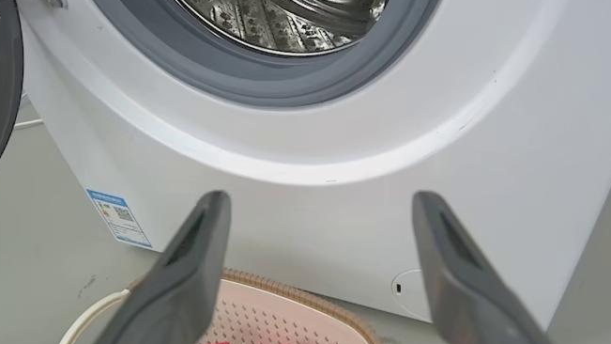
Prompt: The point at x=19, y=42 is how far from the camera?
(A) 44.2 cm
(B) 27.3 cm
Response: A

Prompt: Please estimate how far the point at x=390, y=46 lies from the point at x=529, y=167.
(A) 50.9 cm
(B) 95.5 cm
(C) 14.5 cm
(D) 27.1 cm
Response: C

Prompt: Estimate the distance that separates the point at x=221, y=108 and the point at x=19, y=42.
(A) 19.8 cm
(B) 28.8 cm
(C) 42.0 cm
(D) 13.6 cm
Response: A

Prompt: What's the distance to the point at x=221, y=108 from the camera position?
(A) 47.4 cm
(B) 27.0 cm
Response: A

Prompt: Judge whether the point at x=529, y=167 lies more than 80 cm away from the camera.
(A) Yes
(B) No
Response: B

Prompt: Please tell me the depth of the point at x=439, y=21 as seen from the camera.
(A) 64.0 cm
(B) 33.4 cm
Response: B

Prompt: Distance of the point at x=18, y=286 relative to the point at x=439, y=21?
(A) 171.5 cm
(B) 112.8 cm
(C) 74.2 cm
Response: C

